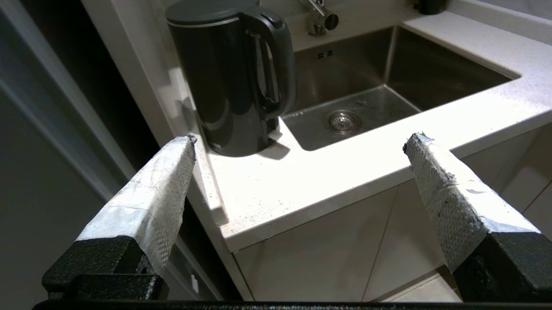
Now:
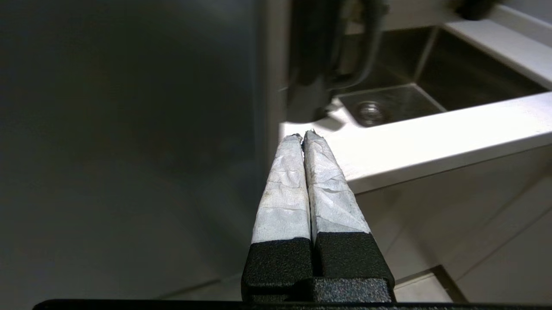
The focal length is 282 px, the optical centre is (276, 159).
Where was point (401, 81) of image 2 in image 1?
[373, 83]
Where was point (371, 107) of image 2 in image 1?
[342, 116]
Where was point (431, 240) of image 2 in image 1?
[421, 245]
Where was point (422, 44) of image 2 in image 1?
[384, 45]
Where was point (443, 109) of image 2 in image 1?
[417, 109]
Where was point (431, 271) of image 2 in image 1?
[437, 271]
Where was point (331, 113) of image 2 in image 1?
[275, 140]
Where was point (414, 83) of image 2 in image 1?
[385, 85]
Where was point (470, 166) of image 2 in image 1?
hidden
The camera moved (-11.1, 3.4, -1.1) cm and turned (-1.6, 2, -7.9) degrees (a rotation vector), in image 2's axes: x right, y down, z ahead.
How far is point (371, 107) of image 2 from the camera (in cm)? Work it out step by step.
Match in image 1: (342, 116)
Lens distortion: small
With the camera's turn undone = (342, 116) rotated by (1.6, -2, 7.9) degrees = (338, 117)
Disparity in x = 338 - 371 = -33 px
Pixels from centre = 338 - 276 = 62 px
Depth = (focal length * move right - pixels from centre * move ahead) / disparity = (282 * (-11.1) - 62 * (-1.1)) / (-33) = (-3130.2 - (-68.2)) / (-33) = -3062 / (-33) = 92.8 cm
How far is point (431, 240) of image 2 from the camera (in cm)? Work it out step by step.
Match in image 1: (421, 245)
Lens distortion: small
With the camera's turn undone = (421, 245) rotated by (1.6, -2, 7.9) degrees = (395, 253)
Disparity in x = 395 - 431 = -36 px
Pixels from centre = 395 - 276 = 119 px
Depth = (focal length * move right - pixels from centre * move ahead) / disparity = (282 * (-11.1) - 119 * (-1.1)) / (-36) = (-3130.2 - (-130.9)) / (-36) = -2999.3 / (-36) = 83.3 cm
